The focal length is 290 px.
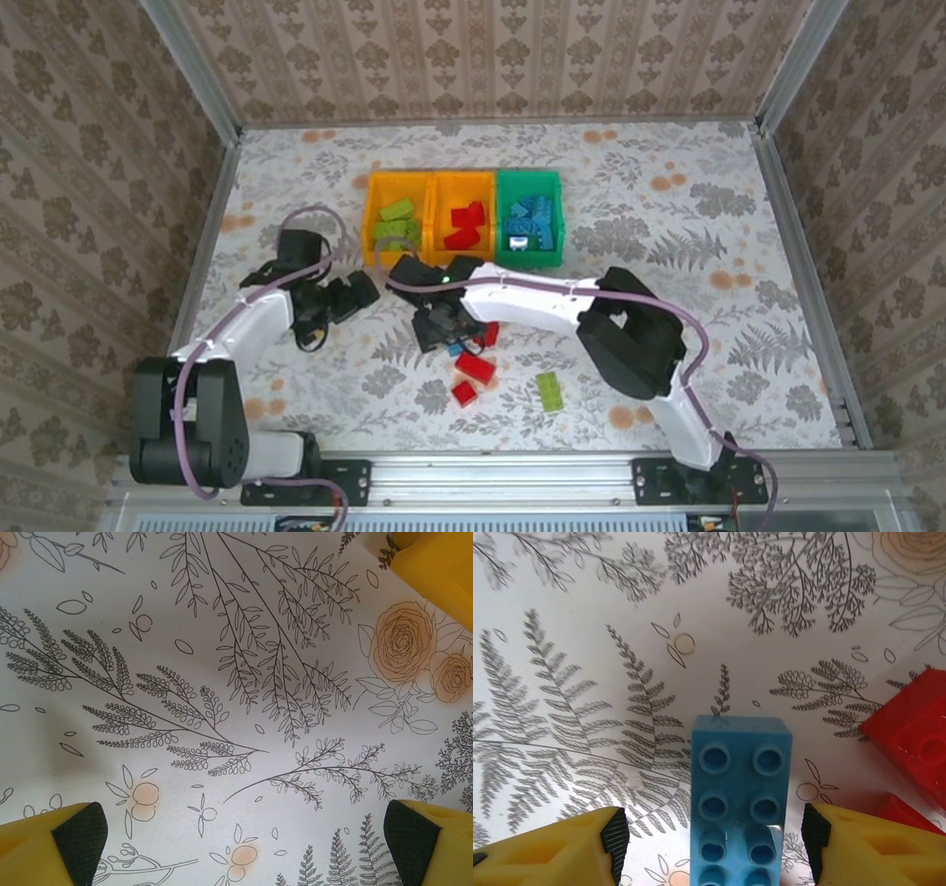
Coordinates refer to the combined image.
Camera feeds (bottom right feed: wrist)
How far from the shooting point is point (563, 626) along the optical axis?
103mm

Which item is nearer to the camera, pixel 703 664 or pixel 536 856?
pixel 536 856

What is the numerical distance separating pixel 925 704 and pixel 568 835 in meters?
0.109

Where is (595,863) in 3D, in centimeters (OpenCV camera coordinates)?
(-2.9, 3.8, 7.0)

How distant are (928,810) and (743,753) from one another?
0.083 meters

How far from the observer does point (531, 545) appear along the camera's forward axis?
9.8cm

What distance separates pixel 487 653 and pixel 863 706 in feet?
0.461

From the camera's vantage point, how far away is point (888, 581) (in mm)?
95

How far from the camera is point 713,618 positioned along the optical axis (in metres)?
0.101

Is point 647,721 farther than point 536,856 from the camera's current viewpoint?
Yes

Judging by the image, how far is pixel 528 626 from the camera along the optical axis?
104 millimetres

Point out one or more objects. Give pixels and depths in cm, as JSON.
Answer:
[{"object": "table", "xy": [584, 643], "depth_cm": 10.4}, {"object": "blue brick", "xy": [740, 797], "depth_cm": 9.2}]

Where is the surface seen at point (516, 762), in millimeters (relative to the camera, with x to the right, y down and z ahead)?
(-79, 22, 116)

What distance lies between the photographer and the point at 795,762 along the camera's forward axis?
11.0 centimetres

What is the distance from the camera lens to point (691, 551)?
0.096 metres

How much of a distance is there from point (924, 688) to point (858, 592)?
3.9 centimetres

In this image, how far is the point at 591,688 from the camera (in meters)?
0.108

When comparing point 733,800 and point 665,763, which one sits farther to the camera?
point 665,763
